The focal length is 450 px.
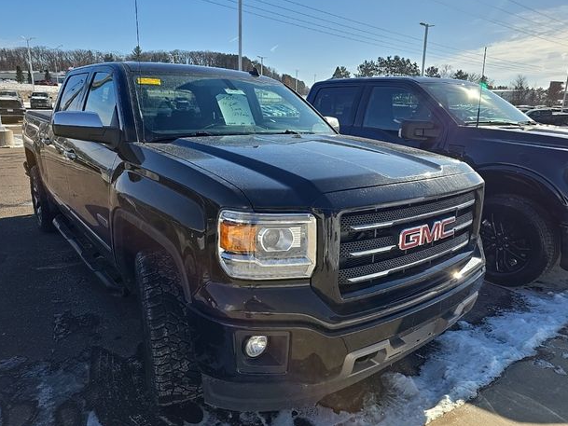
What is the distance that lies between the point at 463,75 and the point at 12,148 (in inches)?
2238

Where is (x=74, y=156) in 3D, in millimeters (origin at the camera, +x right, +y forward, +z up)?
(-1730, 3676, 469)

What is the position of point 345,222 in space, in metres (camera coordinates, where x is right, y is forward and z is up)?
(0.26, 1.90, -0.04)

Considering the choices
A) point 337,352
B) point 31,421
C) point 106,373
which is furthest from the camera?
point 106,373

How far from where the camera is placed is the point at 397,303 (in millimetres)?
2074

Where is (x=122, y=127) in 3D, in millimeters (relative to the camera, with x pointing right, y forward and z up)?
(-1017, 2809, 541)

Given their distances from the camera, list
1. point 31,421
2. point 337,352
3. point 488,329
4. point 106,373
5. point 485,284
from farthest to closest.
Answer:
point 485,284
point 488,329
point 106,373
point 31,421
point 337,352

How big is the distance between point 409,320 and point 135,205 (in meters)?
1.56

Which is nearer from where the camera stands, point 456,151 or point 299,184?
point 299,184

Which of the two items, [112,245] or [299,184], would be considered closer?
[299,184]

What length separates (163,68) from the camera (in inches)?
130

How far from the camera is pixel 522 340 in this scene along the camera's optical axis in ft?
10.7

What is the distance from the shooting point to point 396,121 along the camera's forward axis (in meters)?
5.18

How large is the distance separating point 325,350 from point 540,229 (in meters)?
3.01

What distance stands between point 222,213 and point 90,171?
191 cm

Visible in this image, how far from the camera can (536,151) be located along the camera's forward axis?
395 cm

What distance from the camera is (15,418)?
236 centimetres

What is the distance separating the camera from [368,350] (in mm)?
1960

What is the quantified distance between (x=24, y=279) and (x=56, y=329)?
4.02ft

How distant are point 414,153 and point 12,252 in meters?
4.51

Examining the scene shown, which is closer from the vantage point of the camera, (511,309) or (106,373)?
(106,373)

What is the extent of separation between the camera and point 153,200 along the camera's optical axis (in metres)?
2.28

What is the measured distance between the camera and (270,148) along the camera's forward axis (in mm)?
2596
